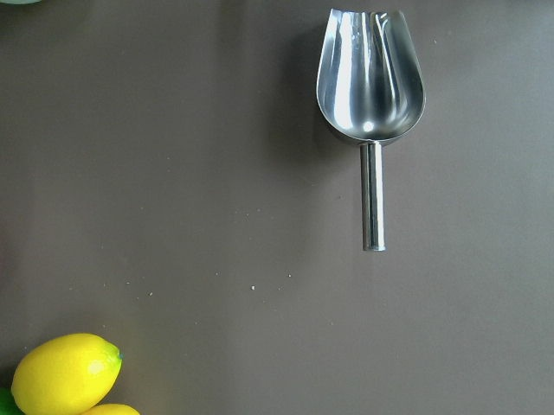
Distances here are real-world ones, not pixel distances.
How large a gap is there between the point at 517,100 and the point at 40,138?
471 millimetres

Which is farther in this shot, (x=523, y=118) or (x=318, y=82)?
(x=523, y=118)

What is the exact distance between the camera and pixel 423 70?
39.7 centimetres

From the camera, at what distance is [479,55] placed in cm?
39.8

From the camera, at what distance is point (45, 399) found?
312 millimetres

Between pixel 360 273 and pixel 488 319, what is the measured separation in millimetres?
131

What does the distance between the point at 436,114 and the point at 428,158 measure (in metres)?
0.04

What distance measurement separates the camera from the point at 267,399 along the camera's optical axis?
1.247 ft

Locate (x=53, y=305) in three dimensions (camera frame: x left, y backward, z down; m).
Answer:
(0.215, -0.382, 0.095)

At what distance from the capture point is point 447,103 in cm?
39.5

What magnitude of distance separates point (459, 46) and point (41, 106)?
1.367 feet

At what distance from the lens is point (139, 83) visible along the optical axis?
393 mm

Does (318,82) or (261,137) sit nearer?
(318,82)

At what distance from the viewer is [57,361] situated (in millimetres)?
319

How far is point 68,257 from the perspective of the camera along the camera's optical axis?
0.38m

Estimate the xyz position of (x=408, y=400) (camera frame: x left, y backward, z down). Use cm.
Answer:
(-12.4, -38.2, 18.6)

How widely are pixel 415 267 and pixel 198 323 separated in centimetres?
21.6

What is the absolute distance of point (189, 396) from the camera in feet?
1.25

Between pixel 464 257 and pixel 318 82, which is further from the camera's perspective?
pixel 464 257

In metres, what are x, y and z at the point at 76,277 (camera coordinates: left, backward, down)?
(0.193, -0.383, 0.069)
